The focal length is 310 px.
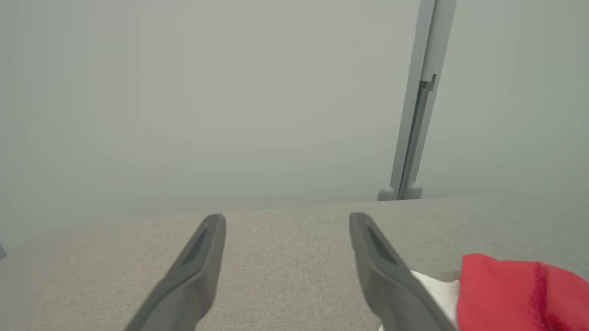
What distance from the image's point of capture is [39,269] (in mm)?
340

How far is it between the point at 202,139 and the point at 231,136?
6.2 cm

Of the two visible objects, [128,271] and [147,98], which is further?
[147,98]

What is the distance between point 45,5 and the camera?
1.771ft

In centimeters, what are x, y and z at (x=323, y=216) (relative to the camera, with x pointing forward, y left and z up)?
(43.0, -4.0, -7.3)

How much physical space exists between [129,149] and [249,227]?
398mm

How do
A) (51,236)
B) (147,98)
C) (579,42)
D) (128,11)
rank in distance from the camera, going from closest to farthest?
1. (51,236)
2. (128,11)
3. (147,98)
4. (579,42)

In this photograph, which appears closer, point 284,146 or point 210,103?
point 210,103

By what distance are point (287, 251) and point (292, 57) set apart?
419 mm

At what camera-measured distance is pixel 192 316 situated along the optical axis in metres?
0.073

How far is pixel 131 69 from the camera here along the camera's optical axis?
1.974 ft

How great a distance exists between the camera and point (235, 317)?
0.264 meters

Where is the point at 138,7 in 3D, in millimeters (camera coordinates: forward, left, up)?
(565, 271, 275)

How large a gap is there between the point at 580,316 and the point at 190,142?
650mm

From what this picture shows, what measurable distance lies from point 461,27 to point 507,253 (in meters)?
0.504

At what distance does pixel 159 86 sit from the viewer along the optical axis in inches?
24.42

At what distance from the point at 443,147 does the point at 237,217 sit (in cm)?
56.4

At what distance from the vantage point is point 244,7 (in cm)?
59.1

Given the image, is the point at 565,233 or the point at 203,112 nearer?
the point at 565,233

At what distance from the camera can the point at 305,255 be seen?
345mm

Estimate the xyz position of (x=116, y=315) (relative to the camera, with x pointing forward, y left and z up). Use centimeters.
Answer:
(27.0, 16.4, -13.8)

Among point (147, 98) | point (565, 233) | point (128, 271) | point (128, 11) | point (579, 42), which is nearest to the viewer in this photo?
point (128, 271)

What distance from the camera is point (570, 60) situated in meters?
0.706
